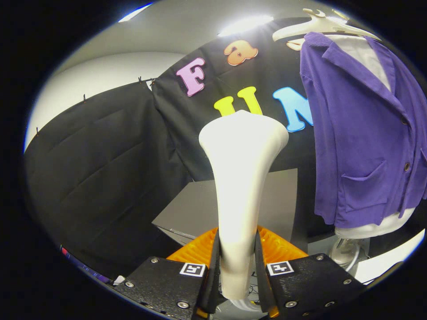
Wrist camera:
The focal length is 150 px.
Q: Which would the camera see as farther away: the grey table at 195,204 or the spot at pixel 184,149? Reply in plain English.
A: The spot at pixel 184,149 lies farther out.
Q: Camera-to-white garment steamer at 239,178 range? Reply in plain English.
A: The white garment steamer at 239,178 sits about 11.6cm away.
Q: Find the distance between the spot at pixel 154,99 and the camera. Reply in plain English.
A: Roughly 111.1cm from the viewpoint.
Q: What is the distance between the camera and the spot at pixel 114,193? Reply in plain English.
A: About 78.6cm.
Q: I want to know how far the spot at pixel 349,213 is from the camera. Reply in plain English.
A: The depth is 23.4cm.
Q: From where this photo was taken, how far away is the spot at pixel 168,191? Reply in plain English.
A: Maybe 107.2cm.
Q: The spot at pixel 279,207 is how far from the camera? Reply in plain English.
A: Roughly 30.1cm.
Q: Let me know whether the spot at pixel 213,250 is farther from the camera than 4cm.
A: yep
